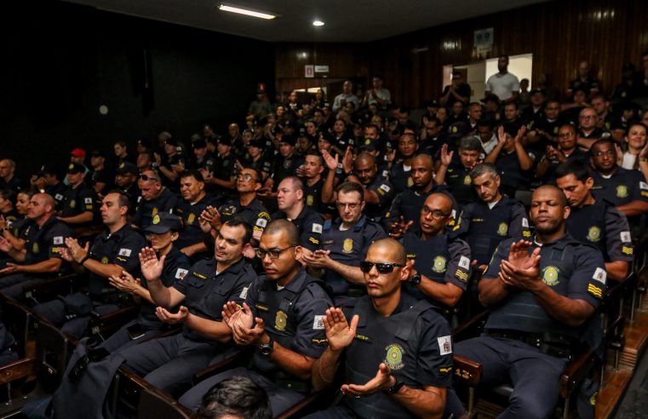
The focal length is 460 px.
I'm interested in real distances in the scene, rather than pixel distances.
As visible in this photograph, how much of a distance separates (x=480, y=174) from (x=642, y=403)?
1647 mm

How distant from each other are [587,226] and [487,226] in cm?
63

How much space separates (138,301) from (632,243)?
3299mm

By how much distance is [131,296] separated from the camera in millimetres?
3283

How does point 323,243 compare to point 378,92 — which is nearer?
point 323,243

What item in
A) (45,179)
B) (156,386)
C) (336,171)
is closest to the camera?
(156,386)

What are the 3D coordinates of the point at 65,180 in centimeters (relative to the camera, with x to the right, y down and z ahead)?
(-367, -40, 654)

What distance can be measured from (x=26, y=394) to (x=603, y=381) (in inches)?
128

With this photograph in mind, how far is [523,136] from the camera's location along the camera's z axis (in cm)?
530

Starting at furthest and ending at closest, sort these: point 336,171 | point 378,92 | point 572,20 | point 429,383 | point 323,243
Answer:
point 378,92 → point 572,20 → point 336,171 → point 323,243 → point 429,383

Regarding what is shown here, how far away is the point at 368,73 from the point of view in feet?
36.4

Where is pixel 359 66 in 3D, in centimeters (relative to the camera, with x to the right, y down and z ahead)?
(85, -342, 1102)

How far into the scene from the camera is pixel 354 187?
3.27 m

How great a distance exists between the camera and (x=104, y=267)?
3.27 metres

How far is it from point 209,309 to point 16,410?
104 centimetres

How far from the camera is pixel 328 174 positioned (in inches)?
187

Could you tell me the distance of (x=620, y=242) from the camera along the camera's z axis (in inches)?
110

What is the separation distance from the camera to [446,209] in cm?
281

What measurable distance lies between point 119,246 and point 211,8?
18.3ft

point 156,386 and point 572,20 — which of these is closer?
point 156,386

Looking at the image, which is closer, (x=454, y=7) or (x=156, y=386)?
(x=156, y=386)

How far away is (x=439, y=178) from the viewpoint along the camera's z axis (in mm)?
4254

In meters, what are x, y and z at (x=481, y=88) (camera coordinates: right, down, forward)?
(3.50, -2.67, 10.24)
